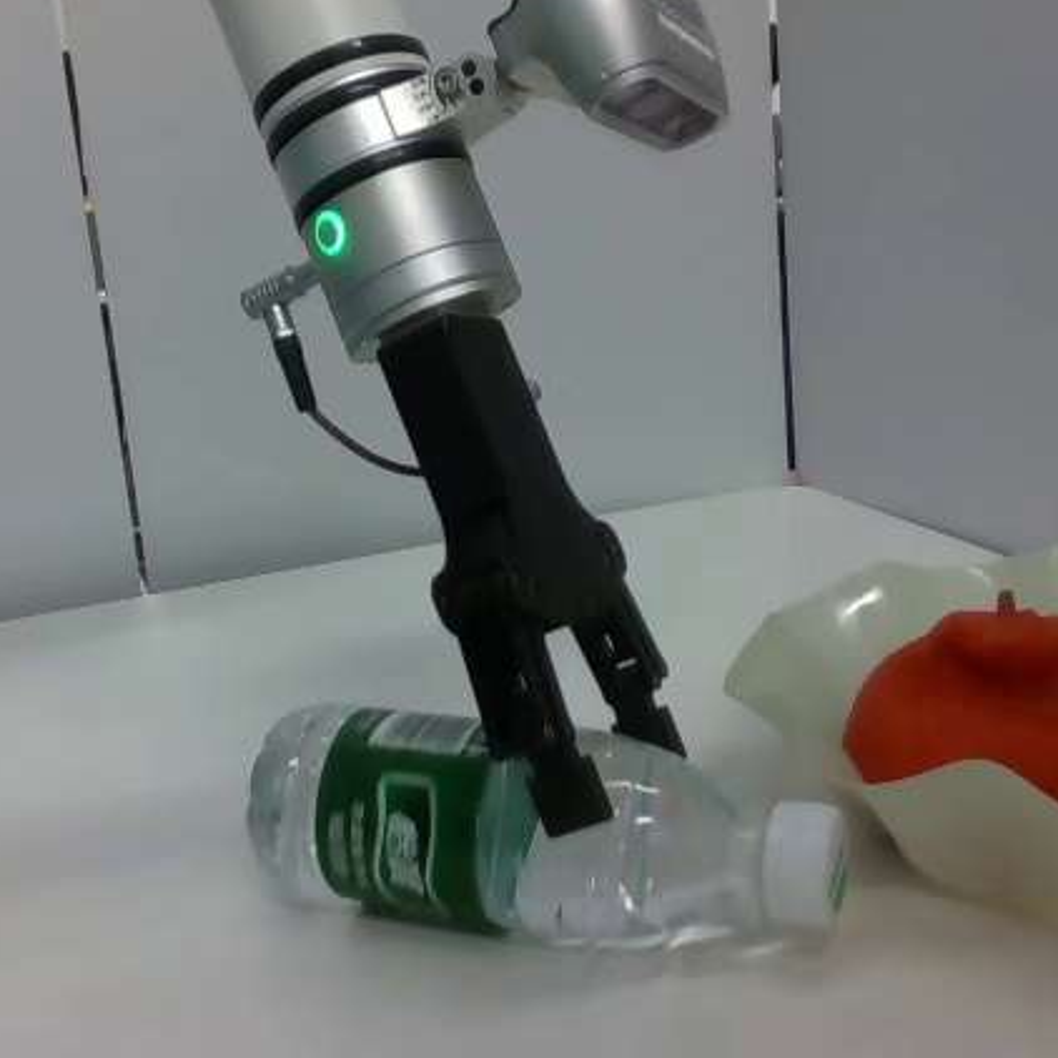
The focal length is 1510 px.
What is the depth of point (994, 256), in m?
0.742
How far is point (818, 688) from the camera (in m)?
0.528
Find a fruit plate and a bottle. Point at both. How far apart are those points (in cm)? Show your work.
Fruit plate: at (991, 838), depth ≈ 41.7 cm
Bottle: at (379, 808), depth ≈ 45.5 cm
Gap across the image ≈ 16.8 cm
Depth gap = 45.5 - 41.7 = 3.8 cm
Distance = √(gap across the image² + depth gap²) = √(16.8² + 3.8²) = 17.2 cm
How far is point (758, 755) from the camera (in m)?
0.563
